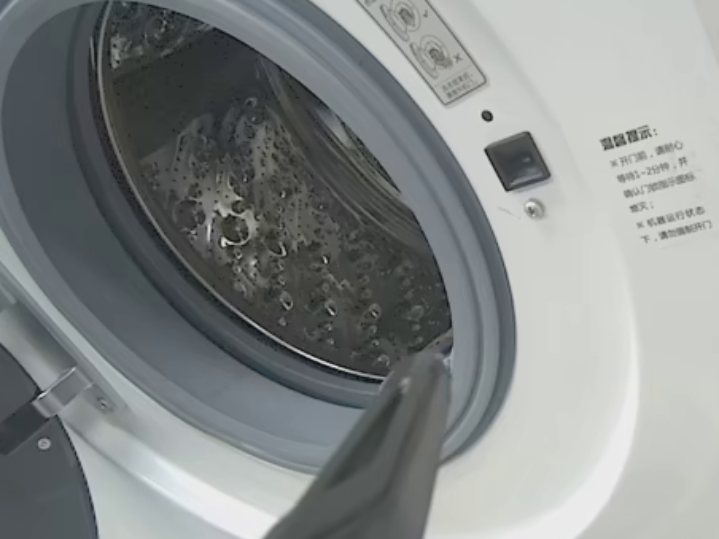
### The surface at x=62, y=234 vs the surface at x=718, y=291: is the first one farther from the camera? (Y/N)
Y

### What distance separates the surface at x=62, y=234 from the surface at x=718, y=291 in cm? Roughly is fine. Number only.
43

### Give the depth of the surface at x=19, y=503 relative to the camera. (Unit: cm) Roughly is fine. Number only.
60

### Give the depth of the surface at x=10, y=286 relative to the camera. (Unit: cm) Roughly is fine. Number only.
61

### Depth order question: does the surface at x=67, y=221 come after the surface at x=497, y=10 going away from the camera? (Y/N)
Y

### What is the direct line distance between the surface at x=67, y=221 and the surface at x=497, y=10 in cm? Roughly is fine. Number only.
38

